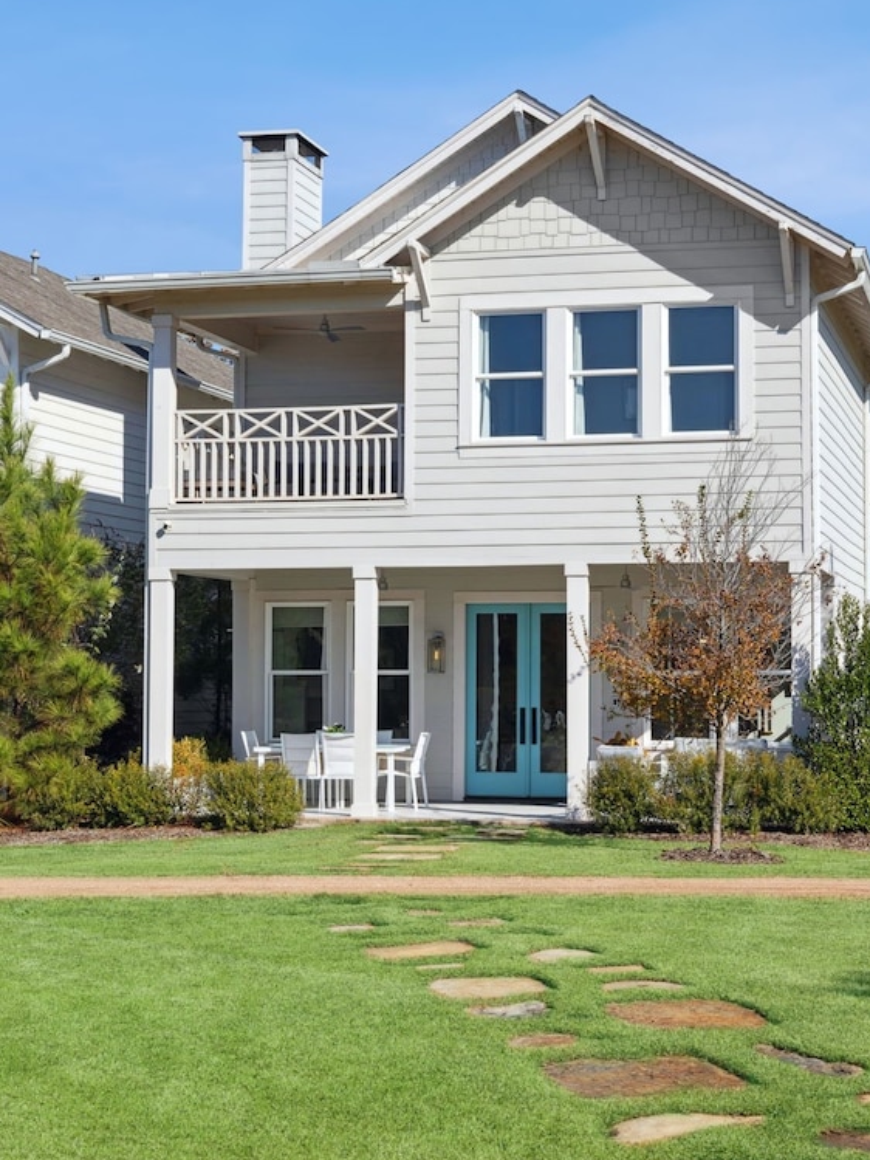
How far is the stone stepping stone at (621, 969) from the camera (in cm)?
860.9
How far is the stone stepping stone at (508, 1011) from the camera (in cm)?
755.9
